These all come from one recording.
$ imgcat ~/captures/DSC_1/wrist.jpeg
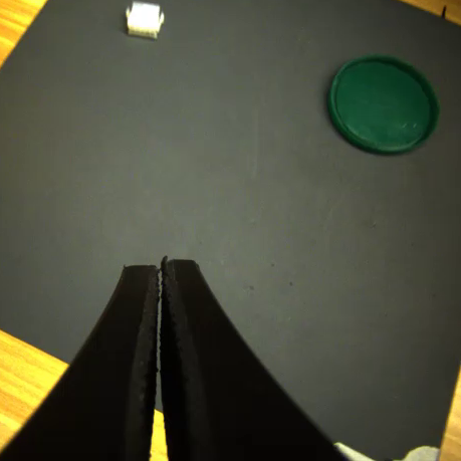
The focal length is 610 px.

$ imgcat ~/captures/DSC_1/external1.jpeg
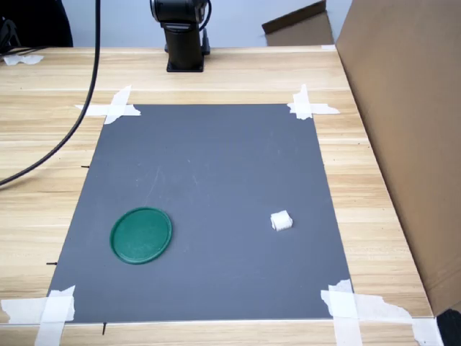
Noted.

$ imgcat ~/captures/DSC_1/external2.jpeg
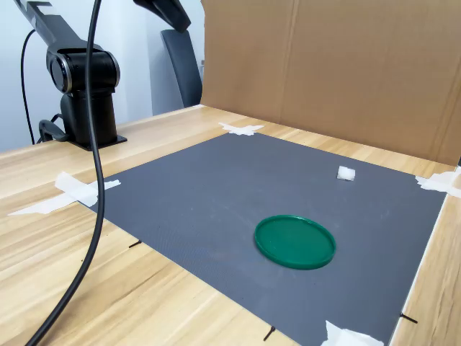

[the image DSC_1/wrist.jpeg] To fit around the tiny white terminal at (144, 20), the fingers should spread 0.025 metres.
